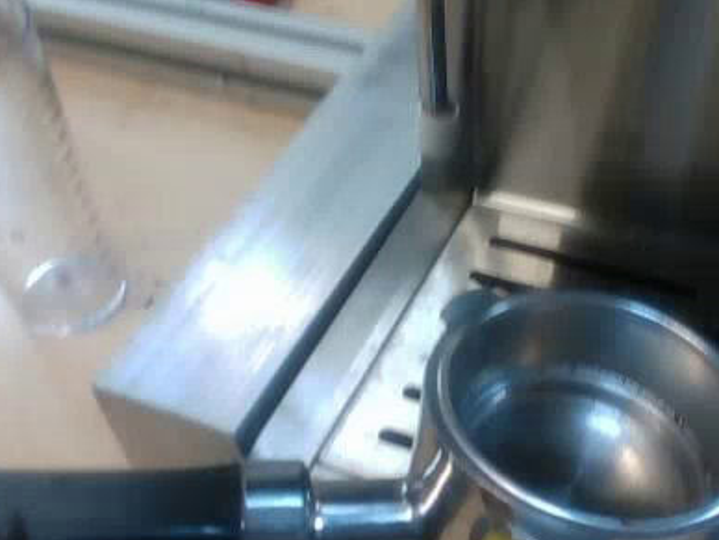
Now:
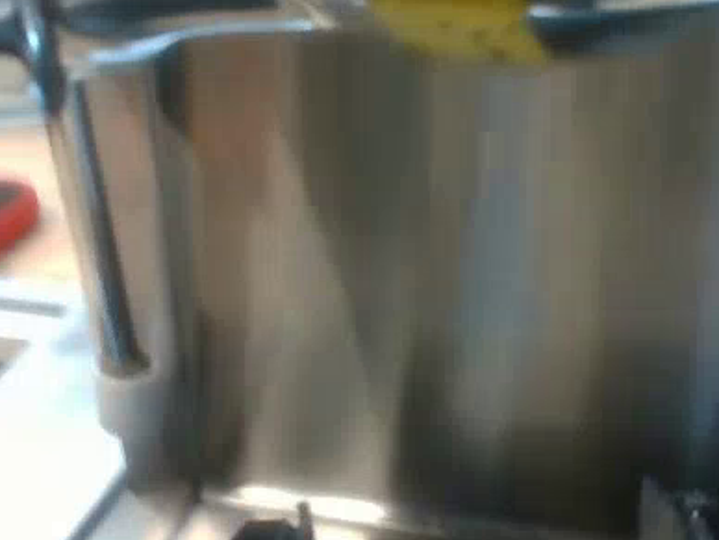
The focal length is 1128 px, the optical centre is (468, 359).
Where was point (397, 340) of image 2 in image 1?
[617, 106]
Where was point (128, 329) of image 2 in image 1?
[440, 85]
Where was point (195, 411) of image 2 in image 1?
[474, 142]
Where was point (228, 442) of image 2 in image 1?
[493, 165]
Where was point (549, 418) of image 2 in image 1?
[715, 167]
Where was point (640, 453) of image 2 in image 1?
out of view
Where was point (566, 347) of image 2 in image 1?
out of view
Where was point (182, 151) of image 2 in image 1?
out of view
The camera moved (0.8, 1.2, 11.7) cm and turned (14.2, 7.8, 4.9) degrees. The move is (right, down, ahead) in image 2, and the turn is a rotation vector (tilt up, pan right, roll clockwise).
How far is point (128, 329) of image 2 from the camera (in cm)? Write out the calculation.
Same point in image 1: (440, 85)
Lens distortion: small
Without the rotation = (440, 85) rotated by (-14.2, -7.8, -4.9) degrees = (276, 378)
Parallax in x = 276 − 128 = 148 px
Pixels from centre = 276 − 468 = -192 px
Depth = (focal length × move right − pixels from centre × move ahead) / parallax = (1128 × 0.8 − (-192) × 11.7) / 148 = (902.4 − (-2246.4)) / 148 = 3148.8 / 148 = 21.3 cm
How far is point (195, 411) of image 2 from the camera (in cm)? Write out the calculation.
Same point in image 1: (474, 142)
Lens distortion: small
Without the rotation = (474, 142) rotated by (-14.2, -7.8, -4.9) degrees = (314, 431)
Parallax in x = 314 − 195 = 119 px
Pixels from centre = 314 − 468 = -154 px
Depth = (focal length × move right − pixels from centre × move ahead) / parallax = (1128 × 0.8 − (-154) × 11.7) / 119 = (902.4 − (-1801.8)) / 119 = 2704.2 / 119 = 22.7 cm
